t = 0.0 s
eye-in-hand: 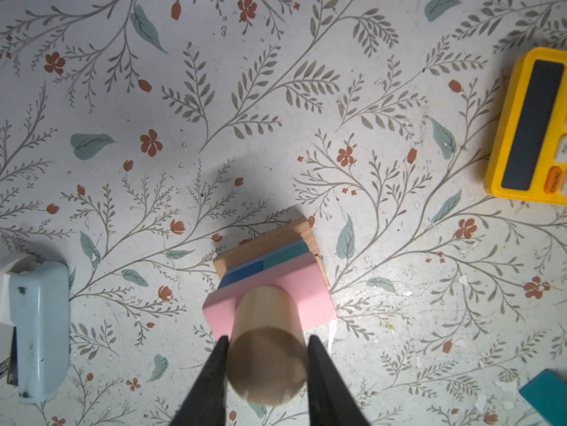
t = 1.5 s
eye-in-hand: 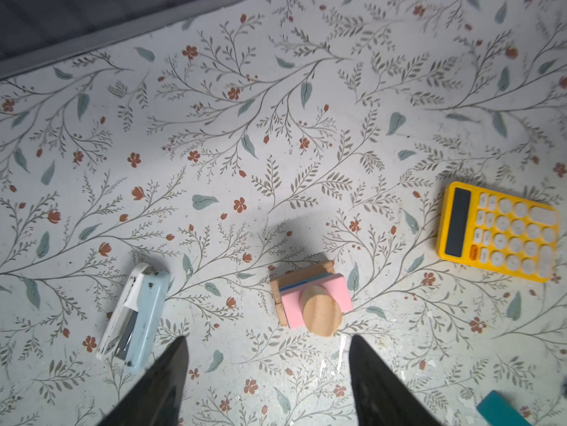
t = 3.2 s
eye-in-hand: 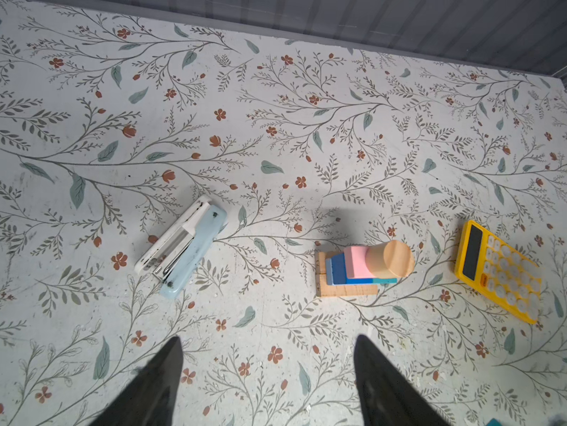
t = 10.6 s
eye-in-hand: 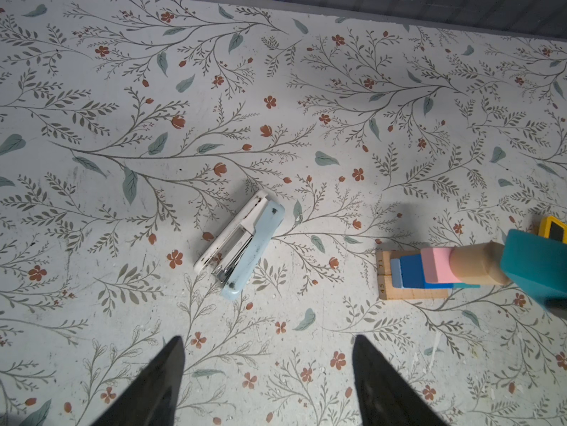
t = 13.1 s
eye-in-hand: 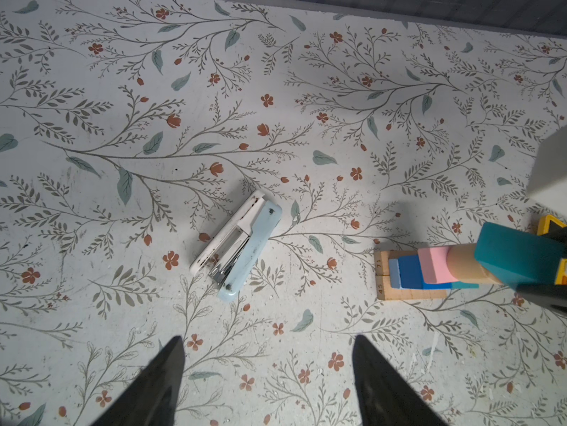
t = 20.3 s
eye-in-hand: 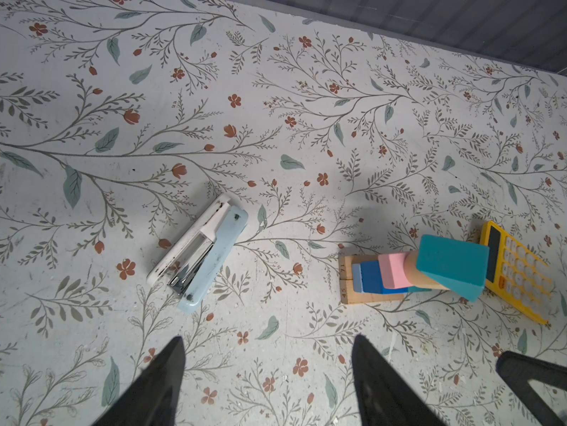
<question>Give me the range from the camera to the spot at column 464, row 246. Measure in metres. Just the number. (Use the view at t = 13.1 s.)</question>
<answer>0.211</answer>
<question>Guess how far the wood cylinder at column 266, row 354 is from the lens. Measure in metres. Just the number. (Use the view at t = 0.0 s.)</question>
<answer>0.081</answer>
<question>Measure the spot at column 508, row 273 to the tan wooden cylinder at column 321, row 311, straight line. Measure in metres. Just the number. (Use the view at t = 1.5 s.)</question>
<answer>0.256</answer>
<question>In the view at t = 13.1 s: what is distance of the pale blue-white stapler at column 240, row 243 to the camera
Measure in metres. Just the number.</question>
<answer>0.232</answer>
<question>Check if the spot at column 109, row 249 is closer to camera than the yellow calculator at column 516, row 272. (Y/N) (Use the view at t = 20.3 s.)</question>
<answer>Y</answer>
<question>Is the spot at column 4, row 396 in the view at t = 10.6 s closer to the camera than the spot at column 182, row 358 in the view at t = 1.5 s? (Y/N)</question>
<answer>N</answer>
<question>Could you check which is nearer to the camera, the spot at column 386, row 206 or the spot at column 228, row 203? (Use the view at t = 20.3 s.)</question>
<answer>spot at column 228, row 203</answer>
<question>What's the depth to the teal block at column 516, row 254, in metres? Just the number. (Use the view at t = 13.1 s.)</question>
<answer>0.173</answer>
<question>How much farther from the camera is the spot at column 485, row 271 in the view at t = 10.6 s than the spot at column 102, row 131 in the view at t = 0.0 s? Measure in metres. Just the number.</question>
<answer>0.026</answer>
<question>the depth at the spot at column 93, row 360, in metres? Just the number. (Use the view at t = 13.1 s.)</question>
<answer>0.208</answer>
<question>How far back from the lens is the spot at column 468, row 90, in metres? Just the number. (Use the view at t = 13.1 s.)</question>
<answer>0.375</answer>
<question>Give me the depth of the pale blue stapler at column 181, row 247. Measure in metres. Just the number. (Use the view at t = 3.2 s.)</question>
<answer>0.245</answer>
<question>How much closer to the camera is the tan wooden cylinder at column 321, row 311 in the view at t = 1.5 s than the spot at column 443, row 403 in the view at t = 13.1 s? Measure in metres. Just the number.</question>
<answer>0.079</answer>
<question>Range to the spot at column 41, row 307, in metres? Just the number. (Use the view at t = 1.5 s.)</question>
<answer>0.268</answer>
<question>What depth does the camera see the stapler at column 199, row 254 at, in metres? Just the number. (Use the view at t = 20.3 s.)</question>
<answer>0.216</answer>
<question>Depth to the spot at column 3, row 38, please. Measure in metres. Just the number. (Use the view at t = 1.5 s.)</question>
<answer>0.282</answer>
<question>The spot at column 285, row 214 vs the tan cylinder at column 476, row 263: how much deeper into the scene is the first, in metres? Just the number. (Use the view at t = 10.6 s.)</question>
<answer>0.082</answer>
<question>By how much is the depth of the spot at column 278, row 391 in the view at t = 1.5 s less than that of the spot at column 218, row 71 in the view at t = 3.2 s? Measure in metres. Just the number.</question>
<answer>0.062</answer>
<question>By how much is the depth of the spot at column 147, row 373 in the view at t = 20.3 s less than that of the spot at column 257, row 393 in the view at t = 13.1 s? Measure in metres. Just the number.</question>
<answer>0.160</answer>
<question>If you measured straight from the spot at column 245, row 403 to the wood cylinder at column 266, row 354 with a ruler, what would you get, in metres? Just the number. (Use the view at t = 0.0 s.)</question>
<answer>0.174</answer>
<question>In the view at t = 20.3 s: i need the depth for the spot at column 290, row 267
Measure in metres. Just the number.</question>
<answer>0.270</answer>
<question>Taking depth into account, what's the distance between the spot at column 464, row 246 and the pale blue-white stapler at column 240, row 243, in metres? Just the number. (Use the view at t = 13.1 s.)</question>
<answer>0.194</answer>
